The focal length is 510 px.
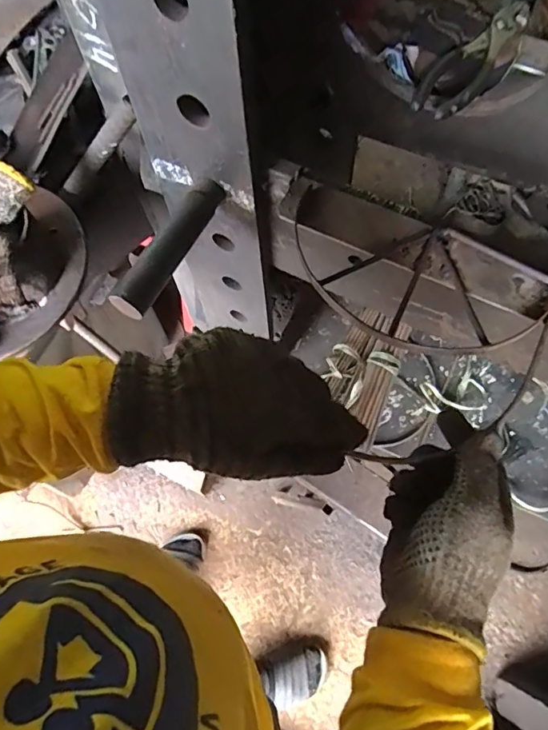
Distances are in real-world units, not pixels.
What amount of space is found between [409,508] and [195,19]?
37.8 cm

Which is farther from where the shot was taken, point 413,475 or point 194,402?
point 413,475

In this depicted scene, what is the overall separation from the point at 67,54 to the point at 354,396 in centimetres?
70.2

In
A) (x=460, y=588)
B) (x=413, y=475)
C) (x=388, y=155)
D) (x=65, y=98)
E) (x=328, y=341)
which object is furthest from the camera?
(x=388, y=155)

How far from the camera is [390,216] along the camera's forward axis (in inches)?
17.69

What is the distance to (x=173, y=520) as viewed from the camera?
50.87 inches

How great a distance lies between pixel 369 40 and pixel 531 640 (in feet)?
4.062

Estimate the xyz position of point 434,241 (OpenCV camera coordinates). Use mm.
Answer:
(137, -105, 431)

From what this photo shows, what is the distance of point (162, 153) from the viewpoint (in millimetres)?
511

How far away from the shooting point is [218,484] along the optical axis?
4.299 feet

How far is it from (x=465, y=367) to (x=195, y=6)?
0.811 meters

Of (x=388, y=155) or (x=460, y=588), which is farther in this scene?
(x=388, y=155)

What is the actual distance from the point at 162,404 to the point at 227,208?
0.965ft

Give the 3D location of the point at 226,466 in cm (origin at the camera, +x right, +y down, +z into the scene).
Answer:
(-3.1, 6.5, 33.0)

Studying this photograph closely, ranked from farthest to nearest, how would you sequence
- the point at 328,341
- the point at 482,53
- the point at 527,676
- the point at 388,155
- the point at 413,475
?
the point at 388,155, the point at 527,676, the point at 328,341, the point at 482,53, the point at 413,475

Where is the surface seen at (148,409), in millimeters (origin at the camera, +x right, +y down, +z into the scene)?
(-75, 27, 309)

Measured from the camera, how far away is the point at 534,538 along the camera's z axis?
1.217m

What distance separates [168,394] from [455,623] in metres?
0.215

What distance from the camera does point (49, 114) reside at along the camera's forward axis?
693mm

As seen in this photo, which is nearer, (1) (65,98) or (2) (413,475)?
(2) (413,475)

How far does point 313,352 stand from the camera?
1.014 meters

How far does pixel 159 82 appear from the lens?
42.5 cm

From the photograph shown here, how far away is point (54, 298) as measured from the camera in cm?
56.2
